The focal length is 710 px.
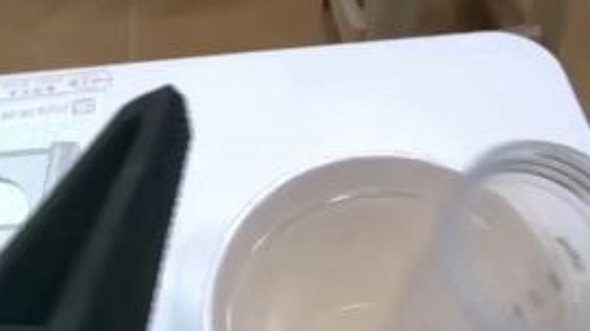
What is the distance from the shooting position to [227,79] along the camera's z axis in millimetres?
308

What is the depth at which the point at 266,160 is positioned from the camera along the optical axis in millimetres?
281

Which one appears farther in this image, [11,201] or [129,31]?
[129,31]

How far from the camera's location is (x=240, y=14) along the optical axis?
1.40 m

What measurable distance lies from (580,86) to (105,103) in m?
1.13

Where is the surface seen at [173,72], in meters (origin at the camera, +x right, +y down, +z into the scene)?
(-0.052, -0.040, 0.312)

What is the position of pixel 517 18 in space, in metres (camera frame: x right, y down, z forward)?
(0.443, -0.293, 1.366)

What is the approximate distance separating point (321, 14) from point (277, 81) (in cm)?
111.8

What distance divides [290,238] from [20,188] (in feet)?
0.51

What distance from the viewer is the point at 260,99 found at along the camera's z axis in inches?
11.86

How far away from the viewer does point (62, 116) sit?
0.987 ft

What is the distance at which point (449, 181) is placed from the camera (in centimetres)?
16.2

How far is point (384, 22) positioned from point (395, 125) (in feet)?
2.66

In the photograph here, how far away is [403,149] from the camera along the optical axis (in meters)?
0.28

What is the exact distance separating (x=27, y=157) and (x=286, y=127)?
0.10 m

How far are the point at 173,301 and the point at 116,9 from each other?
1269 mm

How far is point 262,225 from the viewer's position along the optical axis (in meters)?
0.16

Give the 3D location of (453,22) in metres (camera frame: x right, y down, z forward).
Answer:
(0.318, -0.284, 1.377)

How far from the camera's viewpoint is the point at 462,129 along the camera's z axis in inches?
11.30
